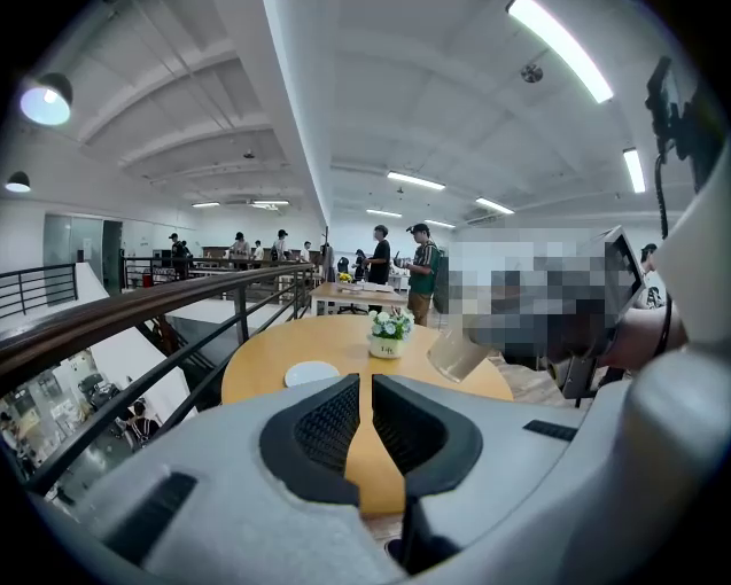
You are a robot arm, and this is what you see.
<question>How far would I have to move to get from the dish seen at (x=311, y=372) to the point at (x=286, y=199) in a straight line?</question>
<answer>About 650 centimetres.</answer>
<question>What's the camera's distance to the dish seen at (x=311, y=372)?</question>
<answer>About 47 centimetres.</answer>
<question>Give the depth of the point at (x=233, y=394) relative to the camera.</question>
<answer>About 33 centimetres.</answer>
<question>If I'm looking through this camera, how far away is the point at (x=298, y=248)?</question>
<answer>About 585 centimetres.</answer>
<question>Find the distance between the point at (x=247, y=212) and the camera.</question>
<answer>About 526 centimetres.</answer>
<question>Which is at less depth: the point at (x=286, y=199) or the point at (x=376, y=141)?</question>
<answer>The point at (x=376, y=141).</answer>
<question>In terms of distance to the camera, which is greater: the point at (x=296, y=299) or the point at (x=350, y=142)?</question>
<answer>The point at (x=350, y=142).</answer>
<question>how far between the point at (x=298, y=248) and the point at (x=296, y=299)</question>
<answer>About 436 centimetres.</answer>
